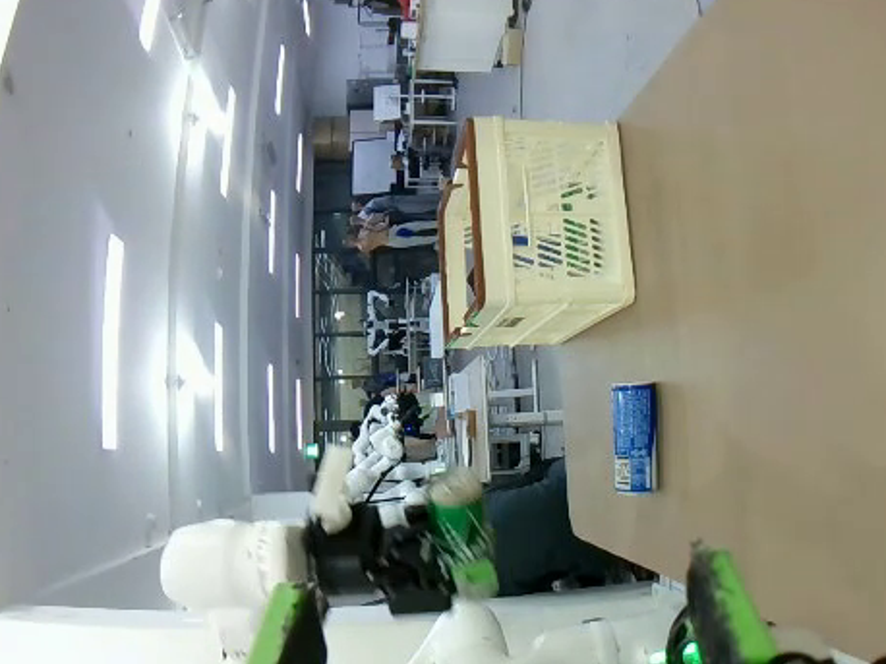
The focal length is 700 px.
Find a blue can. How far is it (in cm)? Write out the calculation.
Pixel: (635, 401)
Endpoints: (634, 384), (634, 492)
Size in the image = 492 - 384 = 108 px
True size ≈ 13.2 cm
Depth = focal length × true size / size in the image = 700 × 13.2 / 108 = 85.6 cm
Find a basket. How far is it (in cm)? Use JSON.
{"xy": [536, 258], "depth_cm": 84.8}
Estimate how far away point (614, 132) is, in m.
0.887
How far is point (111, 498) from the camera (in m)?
2.842
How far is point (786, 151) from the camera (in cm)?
52.8
